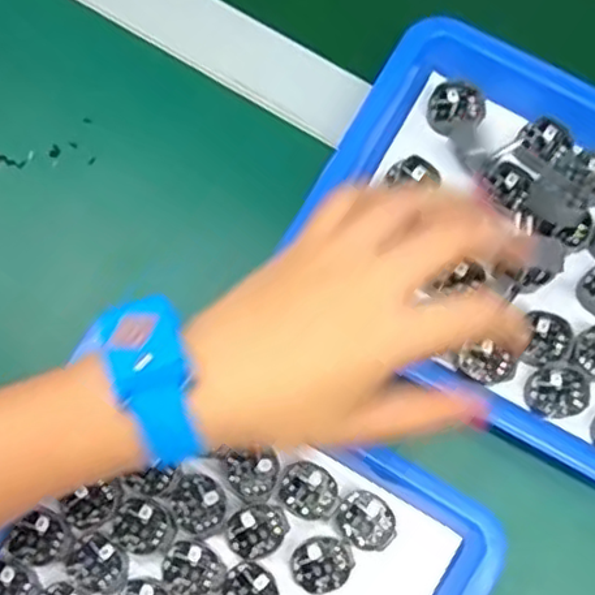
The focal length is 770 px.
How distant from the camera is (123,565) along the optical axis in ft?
1.144

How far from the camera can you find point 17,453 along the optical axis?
10.77 inches

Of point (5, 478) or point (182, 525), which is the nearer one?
point (5, 478)

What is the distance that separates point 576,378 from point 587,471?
0.147ft

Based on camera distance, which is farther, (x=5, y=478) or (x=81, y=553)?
(x=81, y=553)

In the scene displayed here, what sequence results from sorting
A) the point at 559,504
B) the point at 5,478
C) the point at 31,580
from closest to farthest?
the point at 5,478, the point at 31,580, the point at 559,504

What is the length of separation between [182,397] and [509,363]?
178 millimetres

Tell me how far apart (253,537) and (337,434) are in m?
0.098

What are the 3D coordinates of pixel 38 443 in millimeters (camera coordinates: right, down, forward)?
(-94, 53, 277)

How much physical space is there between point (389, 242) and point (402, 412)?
6.4 cm

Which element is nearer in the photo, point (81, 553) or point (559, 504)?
point (81, 553)

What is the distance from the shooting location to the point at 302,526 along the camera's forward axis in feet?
1.162

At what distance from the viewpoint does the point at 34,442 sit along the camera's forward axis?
0.906 feet

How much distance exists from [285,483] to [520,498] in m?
0.124

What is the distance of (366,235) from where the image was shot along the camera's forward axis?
291mm

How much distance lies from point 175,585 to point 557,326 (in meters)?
0.220

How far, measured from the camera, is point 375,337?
26.8cm

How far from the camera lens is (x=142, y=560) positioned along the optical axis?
1.148 feet

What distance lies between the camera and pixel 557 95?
414mm

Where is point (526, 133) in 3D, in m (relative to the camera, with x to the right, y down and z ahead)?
(0.117, -0.083, 0.401)

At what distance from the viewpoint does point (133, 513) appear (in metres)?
0.355

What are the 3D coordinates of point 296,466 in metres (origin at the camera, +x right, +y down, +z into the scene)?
(-0.001, 0.080, 0.361)

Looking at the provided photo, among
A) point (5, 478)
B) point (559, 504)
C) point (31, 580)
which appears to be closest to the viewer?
point (5, 478)
